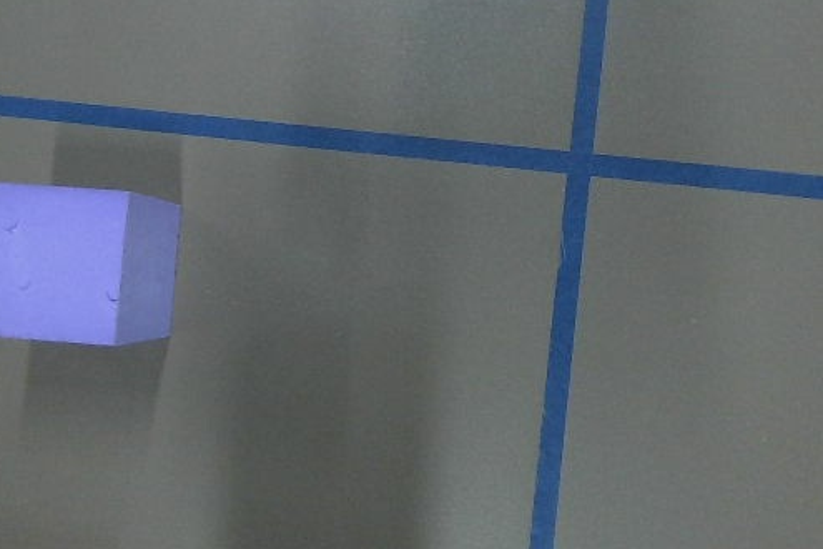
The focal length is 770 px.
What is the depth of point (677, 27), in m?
0.347
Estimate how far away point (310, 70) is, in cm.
36.3
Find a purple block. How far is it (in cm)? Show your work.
Pixel: (73, 267)
Edges: (68, 341), (81, 188)
Size in the image = sqrt((81 - 68)^2 + (341 - 188)^2) = 154 px
True size: about 6.0 cm
Distance from the camera = focal length * true size / size in the image = 770 * 6.0 / 154 = 30.0 cm
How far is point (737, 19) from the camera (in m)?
0.344
